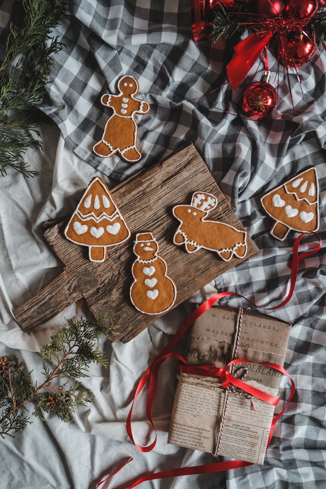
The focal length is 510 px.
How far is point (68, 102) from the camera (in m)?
0.746
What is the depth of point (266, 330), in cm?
75.2
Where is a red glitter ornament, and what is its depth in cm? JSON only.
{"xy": [259, 98], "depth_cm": 71.8}
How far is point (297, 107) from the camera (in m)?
0.753
